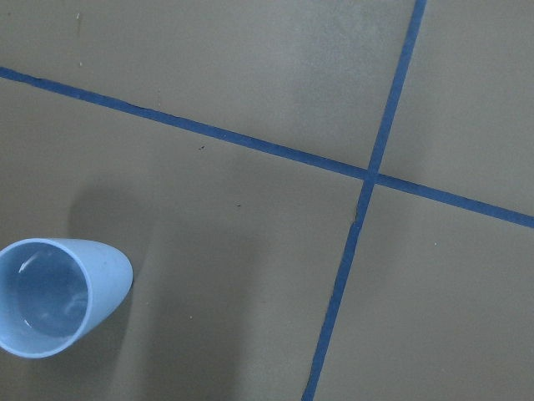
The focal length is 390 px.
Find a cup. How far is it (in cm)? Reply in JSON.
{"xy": [62, 286], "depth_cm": 33.8}
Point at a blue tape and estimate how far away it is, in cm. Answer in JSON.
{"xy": [325, 163], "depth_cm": 35.9}
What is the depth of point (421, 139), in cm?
35.7
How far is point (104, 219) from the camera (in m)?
0.365
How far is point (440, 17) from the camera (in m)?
0.361
